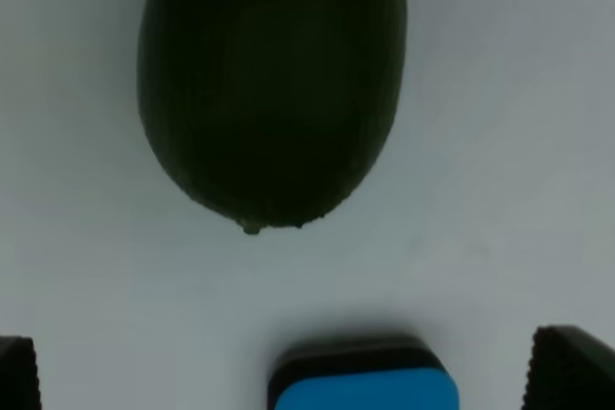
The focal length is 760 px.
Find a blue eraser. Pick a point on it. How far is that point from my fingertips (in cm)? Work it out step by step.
Where the fingertips would meet: pixel (283, 353), depth ≈ 12.4 cm
Blue eraser: pixel (377, 404), depth ≈ 20.9 cm
Forward = object depth - fingertip depth = 20.9 - 12.4 = 8.5 cm
Right of the fingertips ≈ 2.8 cm
Down from the fingertips ≈ 3.4 cm
Straight-line distance = √(forward² + right² + down²) = √(8.5² + 2.8² + 3.4²) = 9.6 cm
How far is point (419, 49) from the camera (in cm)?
18.8
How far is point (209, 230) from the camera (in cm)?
19.6
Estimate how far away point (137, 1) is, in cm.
17.6
